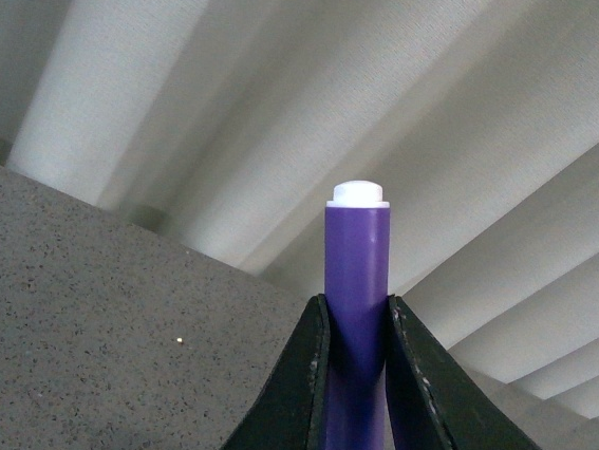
In this image, the depth of the purple pen @ (356, 283) is roughly 9.1 cm.
The z-distance from the camera to pixel (436, 43) is 27.4 cm.
Depth comparison of pixel (115, 5) and pixel (577, 288): the farther is pixel (577, 288).
The camera's distance to pixel (561, 229) comes out to 43.0 cm.
